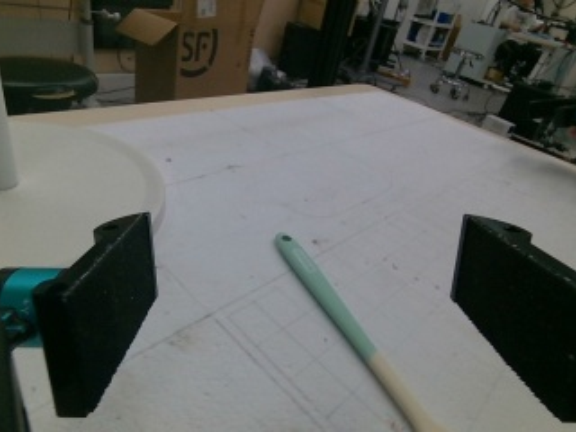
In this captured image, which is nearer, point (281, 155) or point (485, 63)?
point (281, 155)

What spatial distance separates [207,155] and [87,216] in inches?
6.10

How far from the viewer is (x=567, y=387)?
0.070 metres

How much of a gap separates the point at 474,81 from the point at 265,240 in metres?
5.149

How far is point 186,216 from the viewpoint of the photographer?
0.276 metres

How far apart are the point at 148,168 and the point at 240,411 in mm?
199

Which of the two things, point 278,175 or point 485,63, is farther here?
point 485,63

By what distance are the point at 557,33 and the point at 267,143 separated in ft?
16.434

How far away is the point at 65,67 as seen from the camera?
1.114m

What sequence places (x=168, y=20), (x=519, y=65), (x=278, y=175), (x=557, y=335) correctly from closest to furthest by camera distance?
1. (x=557, y=335)
2. (x=278, y=175)
3. (x=168, y=20)
4. (x=519, y=65)

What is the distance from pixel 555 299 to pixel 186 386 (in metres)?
0.149

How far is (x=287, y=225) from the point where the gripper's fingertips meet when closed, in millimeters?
184

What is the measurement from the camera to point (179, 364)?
17.9 centimetres

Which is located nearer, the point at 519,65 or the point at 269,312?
the point at 269,312

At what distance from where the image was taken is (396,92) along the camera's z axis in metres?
3.561

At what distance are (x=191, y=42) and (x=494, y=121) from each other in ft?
7.476

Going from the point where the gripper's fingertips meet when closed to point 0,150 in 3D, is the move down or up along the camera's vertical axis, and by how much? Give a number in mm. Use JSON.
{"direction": "up", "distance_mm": 46}

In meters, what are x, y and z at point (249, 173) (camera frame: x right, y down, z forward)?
(-0.036, -0.039, 0.354)

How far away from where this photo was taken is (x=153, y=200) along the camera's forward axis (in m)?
0.265

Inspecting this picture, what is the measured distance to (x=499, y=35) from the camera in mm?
4454

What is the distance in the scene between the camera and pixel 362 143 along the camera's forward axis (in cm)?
49.6

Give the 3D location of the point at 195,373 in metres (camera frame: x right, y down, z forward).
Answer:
(-0.043, 0.073, 0.178)

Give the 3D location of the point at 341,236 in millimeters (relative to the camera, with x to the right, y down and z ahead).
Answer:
(40, 16, 301)

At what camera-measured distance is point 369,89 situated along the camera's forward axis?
32.71 inches

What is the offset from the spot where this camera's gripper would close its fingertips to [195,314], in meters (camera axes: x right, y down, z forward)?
(-0.054, 0.046, 0.093)

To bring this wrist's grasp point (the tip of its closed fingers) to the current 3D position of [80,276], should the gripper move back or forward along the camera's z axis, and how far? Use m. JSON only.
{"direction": "back", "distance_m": 0.045}

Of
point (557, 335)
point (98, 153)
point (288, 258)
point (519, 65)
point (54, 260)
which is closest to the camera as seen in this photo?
point (557, 335)
